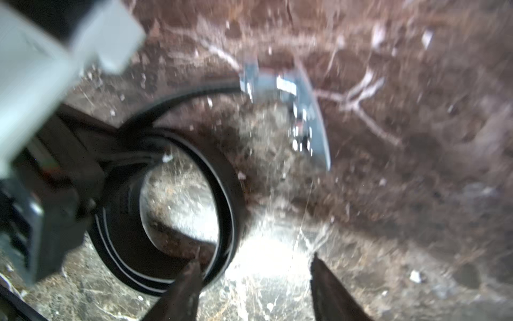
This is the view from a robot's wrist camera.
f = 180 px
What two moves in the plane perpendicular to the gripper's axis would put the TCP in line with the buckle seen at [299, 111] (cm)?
3.6 cm to the right, then 5.8 cm up
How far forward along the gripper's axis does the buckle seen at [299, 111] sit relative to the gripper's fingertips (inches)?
3.5 in
